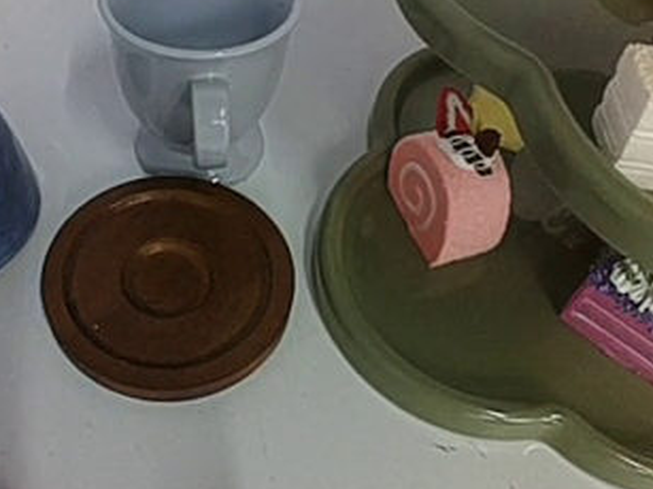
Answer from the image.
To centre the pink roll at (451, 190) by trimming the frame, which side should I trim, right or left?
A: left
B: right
A
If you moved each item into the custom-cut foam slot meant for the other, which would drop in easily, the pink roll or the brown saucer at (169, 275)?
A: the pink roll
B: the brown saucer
A
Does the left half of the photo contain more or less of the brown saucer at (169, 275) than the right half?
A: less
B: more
B
